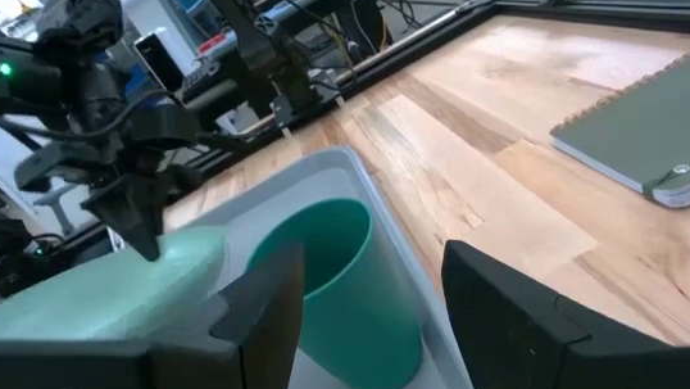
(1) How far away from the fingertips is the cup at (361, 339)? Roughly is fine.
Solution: 12 cm.
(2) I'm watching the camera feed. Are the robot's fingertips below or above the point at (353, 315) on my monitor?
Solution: Above.
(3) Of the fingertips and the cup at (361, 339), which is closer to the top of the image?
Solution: The fingertips.
